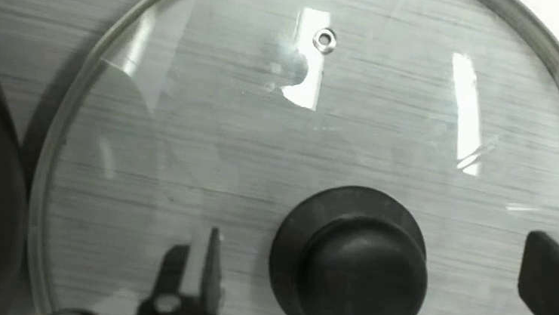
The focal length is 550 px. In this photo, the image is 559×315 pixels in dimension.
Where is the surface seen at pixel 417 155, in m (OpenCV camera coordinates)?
(0.059, -0.001, 0.240)

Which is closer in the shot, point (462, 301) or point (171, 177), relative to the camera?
point (171, 177)

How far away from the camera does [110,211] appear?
0.231 meters

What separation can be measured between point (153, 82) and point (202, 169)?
41 millimetres

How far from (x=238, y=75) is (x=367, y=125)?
0.058 meters

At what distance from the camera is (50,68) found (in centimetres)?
22.3

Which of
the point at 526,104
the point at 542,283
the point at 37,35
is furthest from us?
the point at 526,104

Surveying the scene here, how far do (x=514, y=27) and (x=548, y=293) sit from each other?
0.130m

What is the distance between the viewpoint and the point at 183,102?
0.228 m

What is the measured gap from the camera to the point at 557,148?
24.6 centimetres

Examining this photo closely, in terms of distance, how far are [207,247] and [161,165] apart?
98 millimetres

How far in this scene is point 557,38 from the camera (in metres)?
0.238

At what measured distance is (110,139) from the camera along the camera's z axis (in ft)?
0.745

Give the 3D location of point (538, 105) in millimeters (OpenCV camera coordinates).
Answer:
(111, -22, 243)

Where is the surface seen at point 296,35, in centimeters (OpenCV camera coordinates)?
(0.7, -5.0, 22.8)

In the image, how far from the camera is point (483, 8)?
23.5 centimetres

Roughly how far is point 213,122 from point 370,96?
6.6 centimetres

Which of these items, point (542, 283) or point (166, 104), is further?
point (166, 104)

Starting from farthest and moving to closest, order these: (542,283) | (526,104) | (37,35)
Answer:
(526,104) → (37,35) → (542,283)

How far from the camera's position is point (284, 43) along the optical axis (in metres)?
0.228

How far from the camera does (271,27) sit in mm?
227

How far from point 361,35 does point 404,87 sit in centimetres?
2.8
